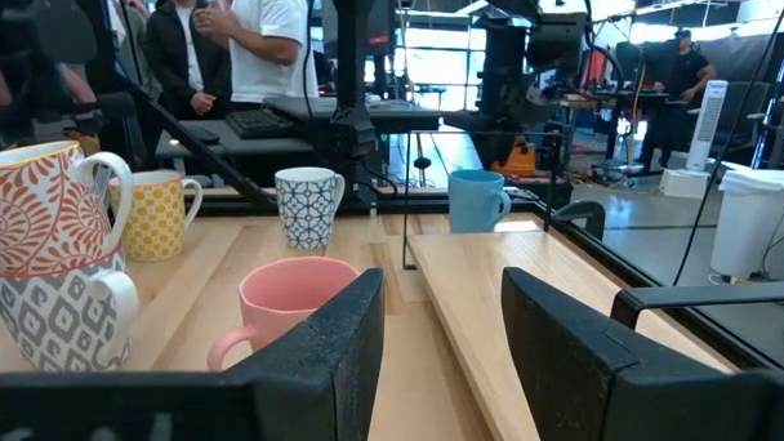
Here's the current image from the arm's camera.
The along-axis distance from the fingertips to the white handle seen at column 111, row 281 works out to 174mm.
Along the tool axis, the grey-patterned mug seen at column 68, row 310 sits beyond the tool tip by 161mm.
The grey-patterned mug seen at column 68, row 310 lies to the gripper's left.
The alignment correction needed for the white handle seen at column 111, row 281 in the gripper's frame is 235mm left and 104mm down.
